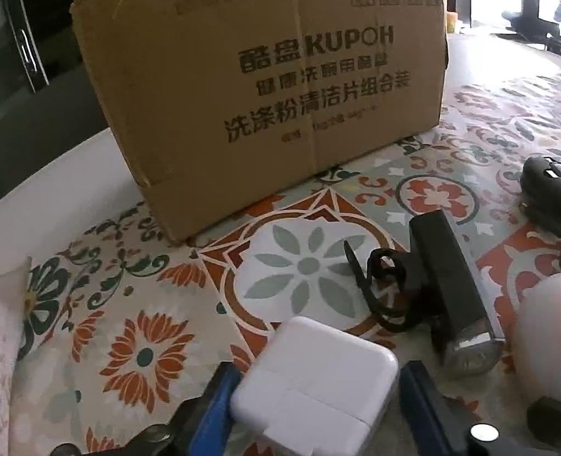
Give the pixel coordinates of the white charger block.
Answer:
(317, 402)
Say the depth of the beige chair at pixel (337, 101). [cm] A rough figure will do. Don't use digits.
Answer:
Not in frame.
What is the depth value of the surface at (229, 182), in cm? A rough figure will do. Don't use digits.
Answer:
Nineteen centimetres.
